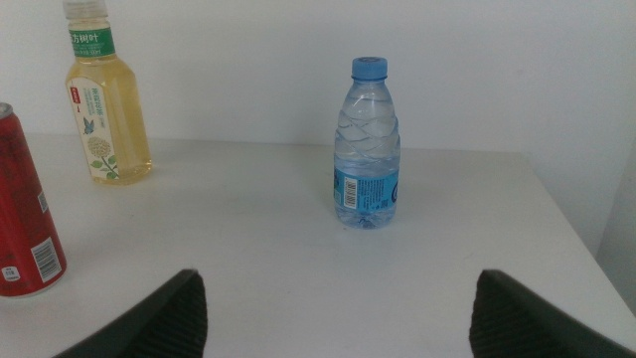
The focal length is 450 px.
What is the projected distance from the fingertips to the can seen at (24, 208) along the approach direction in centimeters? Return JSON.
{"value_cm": 21}
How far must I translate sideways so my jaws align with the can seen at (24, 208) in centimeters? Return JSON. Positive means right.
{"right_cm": -23}
